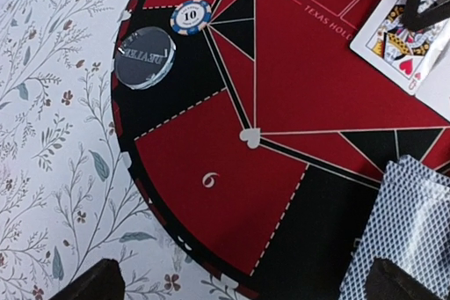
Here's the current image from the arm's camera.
From the hand camera's perspective, the face-up card at [402, 54] is offset from the gripper centerline by 5.0cm up.
The camera sees the face-up card at [402, 54] at a depth of 20.3cm.
For the fingers to line up with the face-up card at [402, 54], the hand should shift 12.1cm to the right.
